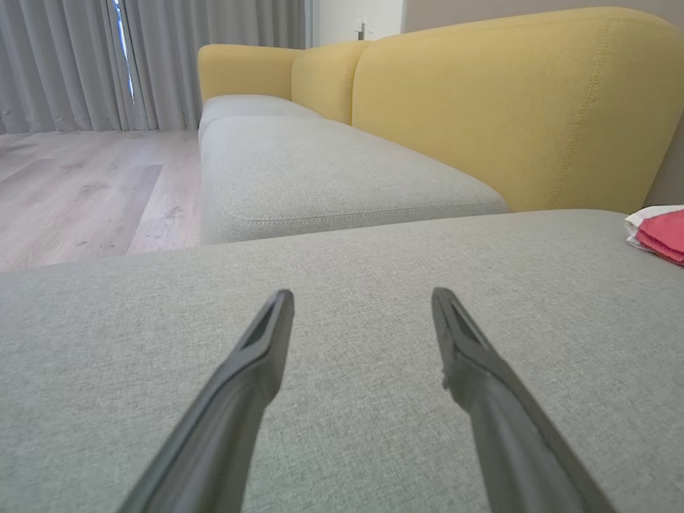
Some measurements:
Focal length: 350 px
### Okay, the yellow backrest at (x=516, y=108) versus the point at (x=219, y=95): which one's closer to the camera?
The yellow backrest at (x=516, y=108).

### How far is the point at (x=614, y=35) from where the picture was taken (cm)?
55 cm.

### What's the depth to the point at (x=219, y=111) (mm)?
1624 mm.

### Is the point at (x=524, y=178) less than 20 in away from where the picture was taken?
No.

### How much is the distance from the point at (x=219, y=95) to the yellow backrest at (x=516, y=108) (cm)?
227 cm.

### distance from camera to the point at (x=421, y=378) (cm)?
18 cm.

